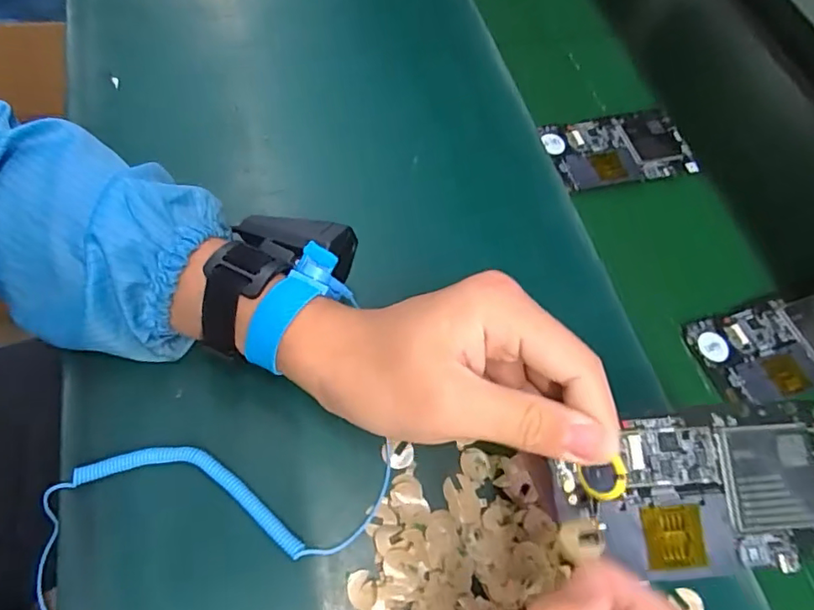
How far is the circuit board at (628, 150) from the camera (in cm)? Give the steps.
Edges: (551, 160), (684, 140)
Real span ≈ 10.9 cm
Span in pixels = sqrt((684 - 551)^2 + (160 - 140)^2) = 134 px
Focal length ≈ 540 px
Depth = focal length * real span / span in pixels = 540 * 10.9 / 134 = 43.9 cm
